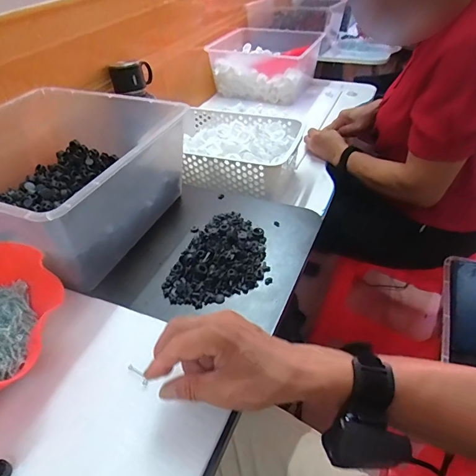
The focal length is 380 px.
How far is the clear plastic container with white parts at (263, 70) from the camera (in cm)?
122.2
